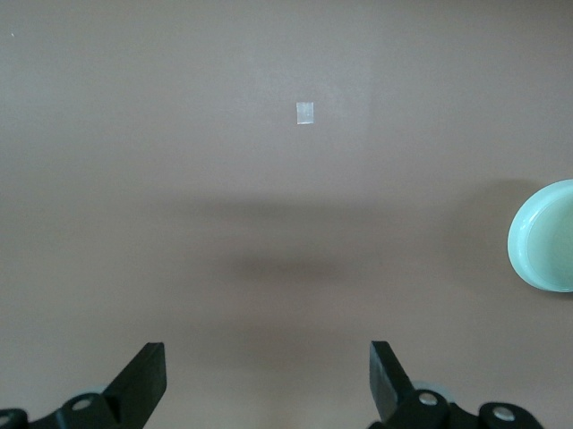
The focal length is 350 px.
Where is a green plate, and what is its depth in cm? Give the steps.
Position in the image: (546, 237)
Edge pixels: (539, 190), (539, 289)
Span in pixels = 289 - 190 = 99 px
True span ~ 15.5 cm
Depth = focal length * true span / span in pixels = 350 * 15.5 / 99 = 54.8 cm
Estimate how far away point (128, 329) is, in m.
0.583
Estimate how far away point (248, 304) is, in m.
0.568
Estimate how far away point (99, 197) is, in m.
0.535
